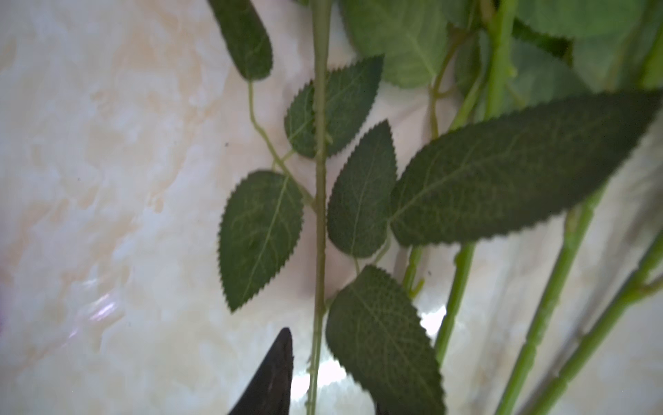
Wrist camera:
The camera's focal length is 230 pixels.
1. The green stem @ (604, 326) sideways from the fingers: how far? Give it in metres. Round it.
right 0.12
